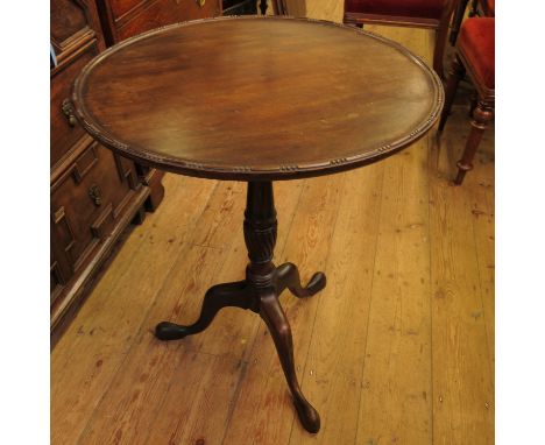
Q1. I'd like to know the width of the mahogany table seen at (257, 128). Give it in metres. Return JSON.
A1. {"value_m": 0.76}

Q2. From the camera, how far is the red upholstered chair seen at (480, 76)? Give it in metres. Return JSON.
A2. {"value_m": 2.32}

Q3. What distance separates the mahogany table seen at (257, 128) from the red upholstered chair seen at (480, 76)? Give it in metres. Return JSON.
A3. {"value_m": 1.15}

Q4. What distance is there between the chair seat cushion seen at (479, 48) and the table leg seen at (260, 291)? Give it in metres. Return JSON.
A4. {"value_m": 1.15}

